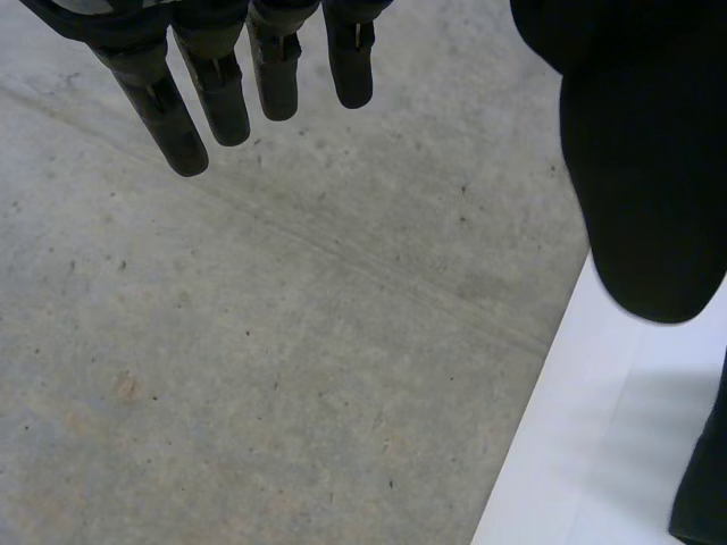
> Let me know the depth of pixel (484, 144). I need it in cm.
56.2 cm
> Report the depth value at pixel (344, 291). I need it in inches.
20.5 in
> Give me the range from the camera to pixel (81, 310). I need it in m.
0.511 m
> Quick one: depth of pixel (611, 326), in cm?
38.7 cm
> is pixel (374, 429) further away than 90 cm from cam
nope
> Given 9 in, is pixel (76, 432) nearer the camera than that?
nope
